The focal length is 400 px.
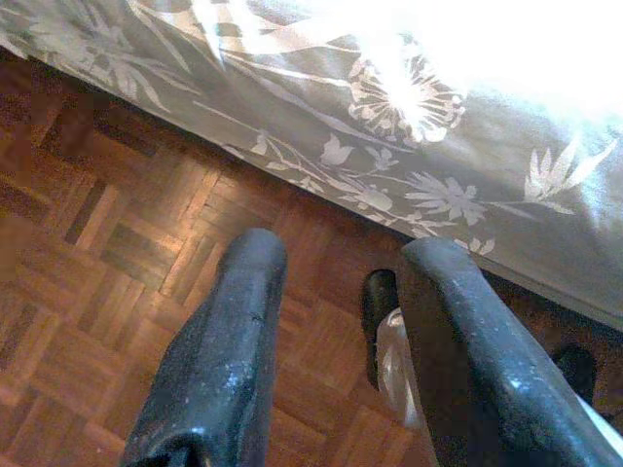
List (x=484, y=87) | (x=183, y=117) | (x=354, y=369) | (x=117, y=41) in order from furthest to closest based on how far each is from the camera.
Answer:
(x=354, y=369), (x=183, y=117), (x=117, y=41), (x=484, y=87)

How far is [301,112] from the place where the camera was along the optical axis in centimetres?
31.3

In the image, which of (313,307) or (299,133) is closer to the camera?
(299,133)

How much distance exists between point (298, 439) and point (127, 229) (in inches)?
19.35

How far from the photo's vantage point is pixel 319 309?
2.255ft

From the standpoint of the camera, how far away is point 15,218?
2.417 feet

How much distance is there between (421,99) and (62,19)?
1.089 feet

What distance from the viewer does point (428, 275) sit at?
0.081 metres

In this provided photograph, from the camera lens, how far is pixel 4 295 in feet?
2.398

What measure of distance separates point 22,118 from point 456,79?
82.9cm

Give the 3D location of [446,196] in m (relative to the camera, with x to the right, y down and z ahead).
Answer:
(0.116, -0.033, 0.332)

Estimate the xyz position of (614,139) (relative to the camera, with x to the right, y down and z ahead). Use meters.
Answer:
(0.194, -0.061, 0.244)

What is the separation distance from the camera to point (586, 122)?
0.245 m

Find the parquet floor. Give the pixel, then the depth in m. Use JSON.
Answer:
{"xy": [88, 243], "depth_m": 0.724}

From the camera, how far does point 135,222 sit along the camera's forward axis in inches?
28.27

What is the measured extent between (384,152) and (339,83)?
0.066 meters

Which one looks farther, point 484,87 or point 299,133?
point 299,133

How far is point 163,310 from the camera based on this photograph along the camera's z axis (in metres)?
0.706
